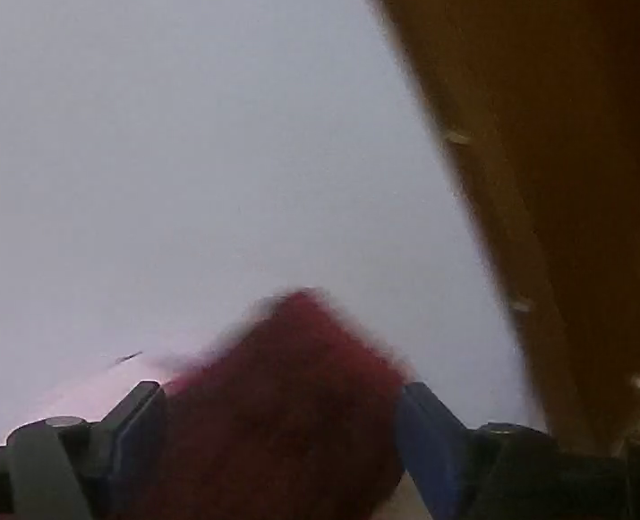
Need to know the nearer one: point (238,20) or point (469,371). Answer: point (238,20)
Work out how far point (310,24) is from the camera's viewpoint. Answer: 17.0 in
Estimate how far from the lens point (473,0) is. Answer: 17.9 in
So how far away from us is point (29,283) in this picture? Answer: 14.9 in
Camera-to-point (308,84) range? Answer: 17.4 in
